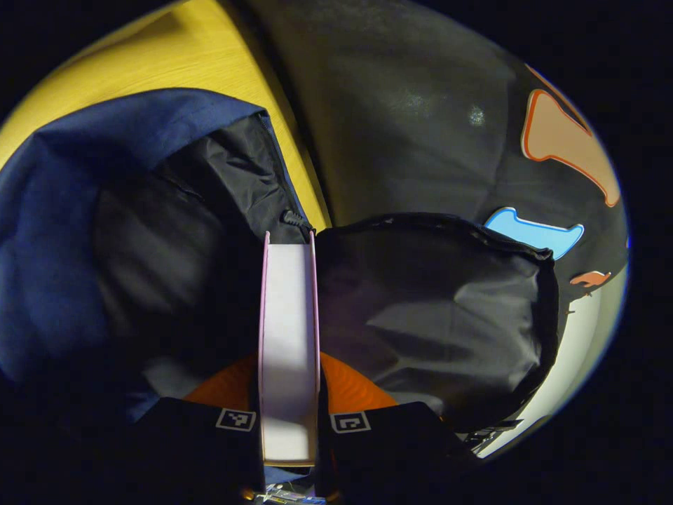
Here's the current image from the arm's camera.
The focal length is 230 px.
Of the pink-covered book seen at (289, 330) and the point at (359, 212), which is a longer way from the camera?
point at (359, 212)

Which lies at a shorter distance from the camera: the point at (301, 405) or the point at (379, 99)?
point at (301, 405)

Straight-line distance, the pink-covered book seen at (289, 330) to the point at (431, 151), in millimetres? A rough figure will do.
292

